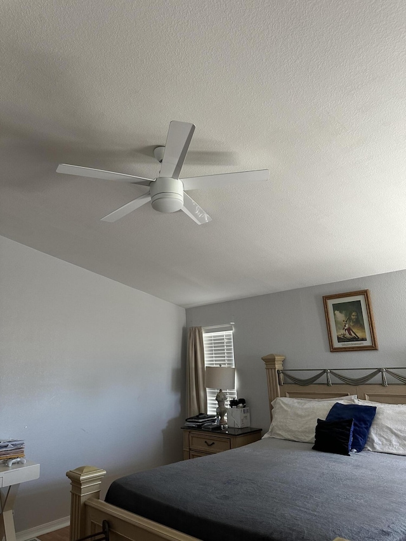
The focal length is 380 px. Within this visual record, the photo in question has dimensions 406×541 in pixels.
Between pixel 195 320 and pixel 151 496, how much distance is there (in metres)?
3.29

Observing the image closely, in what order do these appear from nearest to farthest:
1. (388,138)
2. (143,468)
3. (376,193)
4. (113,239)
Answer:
(388,138), (376,193), (113,239), (143,468)

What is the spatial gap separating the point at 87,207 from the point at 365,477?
279 centimetres

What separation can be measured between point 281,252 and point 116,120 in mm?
1979

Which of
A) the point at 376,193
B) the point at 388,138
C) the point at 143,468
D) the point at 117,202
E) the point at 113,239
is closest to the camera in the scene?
the point at 388,138

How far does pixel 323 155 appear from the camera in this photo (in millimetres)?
2234

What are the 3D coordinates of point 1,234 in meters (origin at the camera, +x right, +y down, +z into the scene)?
(-2.12, -0.38, 3.96)

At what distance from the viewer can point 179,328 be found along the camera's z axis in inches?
213

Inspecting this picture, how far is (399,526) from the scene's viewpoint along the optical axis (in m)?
1.62

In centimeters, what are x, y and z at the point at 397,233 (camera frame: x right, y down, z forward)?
(156, -30, 302)

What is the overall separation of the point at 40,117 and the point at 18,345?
2.51 metres

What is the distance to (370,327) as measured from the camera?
3623 mm

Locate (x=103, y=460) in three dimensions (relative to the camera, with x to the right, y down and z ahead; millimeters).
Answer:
(-1107, 2122, 4199)

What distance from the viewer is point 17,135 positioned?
7.90 ft

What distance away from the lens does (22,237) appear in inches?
156

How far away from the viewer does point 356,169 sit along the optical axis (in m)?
2.32

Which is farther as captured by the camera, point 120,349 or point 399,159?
point 120,349

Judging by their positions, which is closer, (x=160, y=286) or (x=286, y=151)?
(x=286, y=151)

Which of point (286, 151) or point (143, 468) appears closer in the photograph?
point (286, 151)

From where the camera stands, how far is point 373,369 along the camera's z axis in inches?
140

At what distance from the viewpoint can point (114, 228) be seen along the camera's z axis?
11.4 ft

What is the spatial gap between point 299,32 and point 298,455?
2.75m

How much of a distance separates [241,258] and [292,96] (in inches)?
80.4
